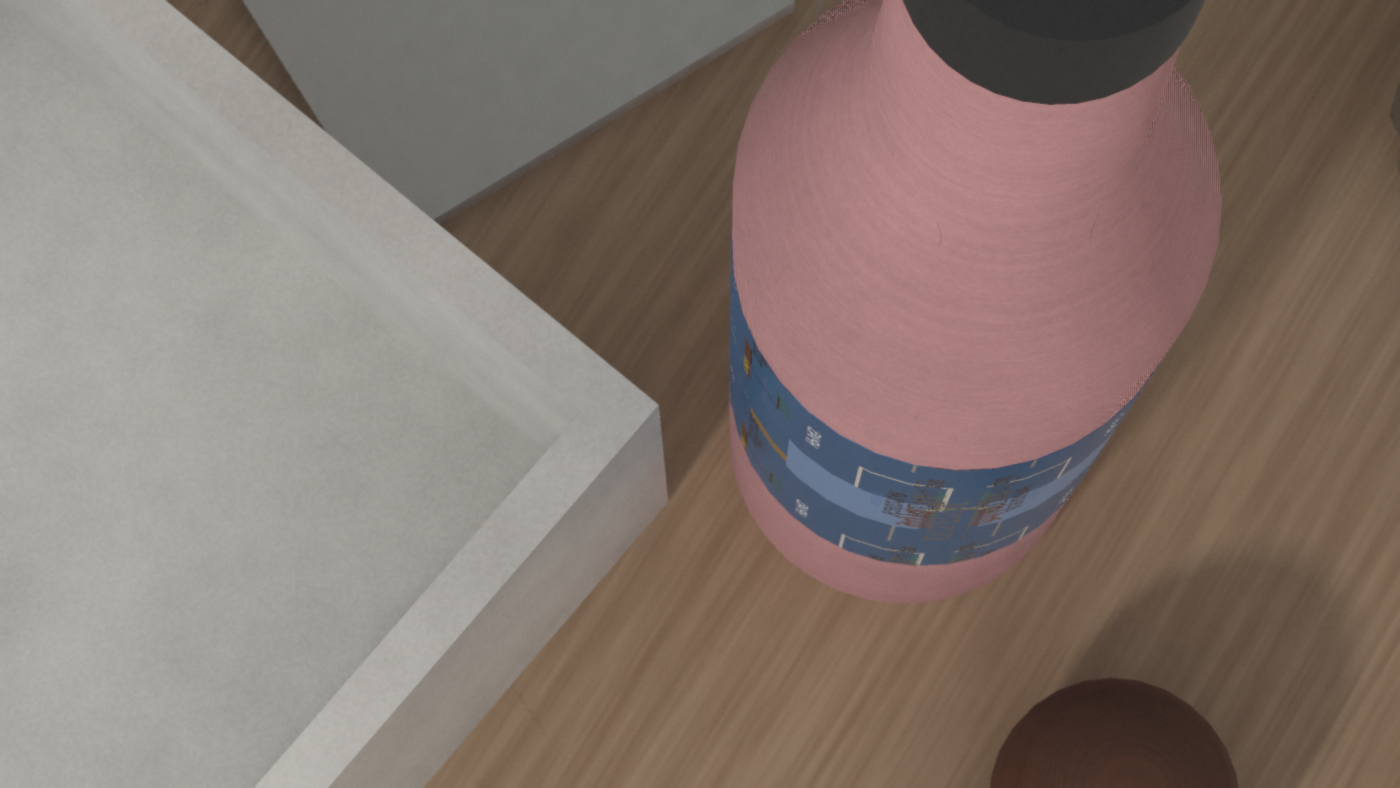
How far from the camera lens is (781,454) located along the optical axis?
0.39m

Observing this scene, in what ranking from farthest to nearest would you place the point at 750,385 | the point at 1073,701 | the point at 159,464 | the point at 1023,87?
the point at 159,464 → the point at 1073,701 → the point at 750,385 → the point at 1023,87

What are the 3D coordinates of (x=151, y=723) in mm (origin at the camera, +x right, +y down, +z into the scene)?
(-92, 55, 451)

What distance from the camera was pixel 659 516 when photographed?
0.46 meters

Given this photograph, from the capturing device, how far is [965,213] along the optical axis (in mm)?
287

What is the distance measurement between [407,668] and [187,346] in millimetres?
108

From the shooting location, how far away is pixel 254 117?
0.40 m

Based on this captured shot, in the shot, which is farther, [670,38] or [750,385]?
[670,38]

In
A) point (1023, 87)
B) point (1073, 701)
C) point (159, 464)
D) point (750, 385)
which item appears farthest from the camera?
point (159, 464)

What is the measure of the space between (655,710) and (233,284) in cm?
10.4

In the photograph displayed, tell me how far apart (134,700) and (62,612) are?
0.065 feet

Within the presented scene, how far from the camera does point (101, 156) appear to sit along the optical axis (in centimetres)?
47.4

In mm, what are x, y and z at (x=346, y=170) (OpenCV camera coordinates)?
(-52, -33, 397)

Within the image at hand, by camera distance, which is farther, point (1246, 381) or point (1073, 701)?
point (1246, 381)

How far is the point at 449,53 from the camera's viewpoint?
1.562ft

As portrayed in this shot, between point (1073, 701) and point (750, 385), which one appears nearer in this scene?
point (750, 385)

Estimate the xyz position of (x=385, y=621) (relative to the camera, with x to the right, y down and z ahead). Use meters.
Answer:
(-0.053, 0.038, 0.455)

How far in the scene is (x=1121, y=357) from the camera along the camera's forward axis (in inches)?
12.54

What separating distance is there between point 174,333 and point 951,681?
5.77 inches

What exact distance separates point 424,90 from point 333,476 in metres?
0.07

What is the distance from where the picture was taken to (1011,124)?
26.1 centimetres

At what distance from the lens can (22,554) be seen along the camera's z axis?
45.8 cm

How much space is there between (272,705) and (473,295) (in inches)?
3.82
